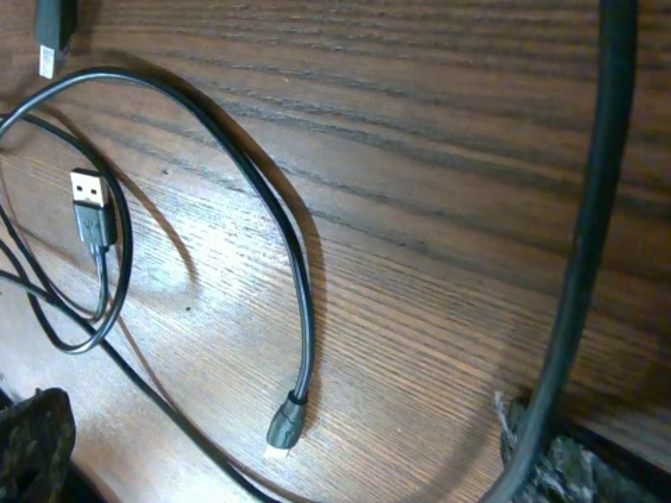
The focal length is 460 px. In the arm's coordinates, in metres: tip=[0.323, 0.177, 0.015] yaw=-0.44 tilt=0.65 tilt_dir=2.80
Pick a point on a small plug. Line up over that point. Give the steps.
Small plug: pixel (287, 425)
Where the gripper would land: (363, 343)
Gap right in the image: about -0.020 m
Gap up in the image: about -0.039 m
Image right, in the arm's axes = (cos(yaw), sin(yaw)) = (cos(-0.44), sin(-0.44)) = (0.905, -0.426)
Image up, in the arm's axes = (-sin(yaw), cos(yaw)) = (0.426, 0.905)
Move = gap right * image right + gap up * image up = -0.020 * (0.905, -0.426) + (-0.039) * (0.426, 0.905) = (-0.035, -0.027) m
Target = tip + move = (0.323, 0.177) + (-0.035, -0.027) = (0.288, 0.150) m
Distance to move = sqrt((-0.035)^2 + (-0.027)^2) = 0.044 m
Lined up before moving (within 0.02 m)? 0.044 >= 0.02, so no
